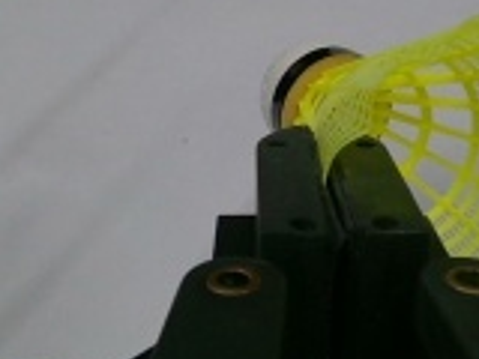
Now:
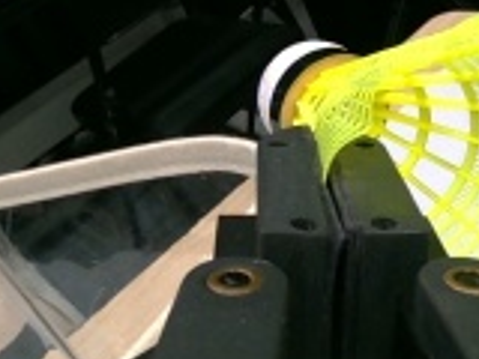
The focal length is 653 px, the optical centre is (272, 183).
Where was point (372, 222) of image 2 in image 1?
on the gripper
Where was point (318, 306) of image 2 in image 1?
on the gripper
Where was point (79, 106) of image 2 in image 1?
out of view
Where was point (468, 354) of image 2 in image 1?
on the gripper
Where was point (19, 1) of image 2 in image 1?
out of view
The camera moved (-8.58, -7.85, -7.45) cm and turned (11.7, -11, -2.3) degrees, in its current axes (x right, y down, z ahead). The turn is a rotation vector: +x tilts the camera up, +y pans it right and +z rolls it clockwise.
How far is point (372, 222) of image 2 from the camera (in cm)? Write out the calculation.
In image 1: it moves with the camera, so can't triangulate
Depth by eye ≈ 8.7 cm
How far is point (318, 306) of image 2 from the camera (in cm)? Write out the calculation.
In image 1: it moves with the camera, so can't triangulate
Depth by eye ≈ 8.5 cm
